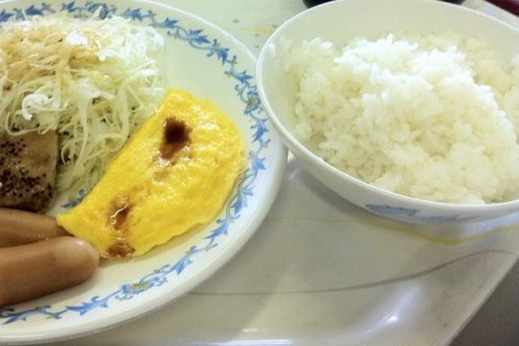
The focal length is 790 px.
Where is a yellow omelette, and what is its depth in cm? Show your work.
Position in the image: (161, 178)
Endpoints: (92, 243), (230, 120)
Span in the image = √((230 − 92)² + (243 − 120)²) = 185 px
True span ≈ 9.5 cm
Distance from the camera = focal length × true span ÷ span in the image = 790 × 9.5 ÷ 185 = 40.6 cm
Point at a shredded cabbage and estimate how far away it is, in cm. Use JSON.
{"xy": [55, 88], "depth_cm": 45.2}
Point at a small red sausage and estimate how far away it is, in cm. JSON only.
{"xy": [35, 269], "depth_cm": 35.9}
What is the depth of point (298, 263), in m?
0.387
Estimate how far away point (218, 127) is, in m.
0.432
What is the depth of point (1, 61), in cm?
46.5
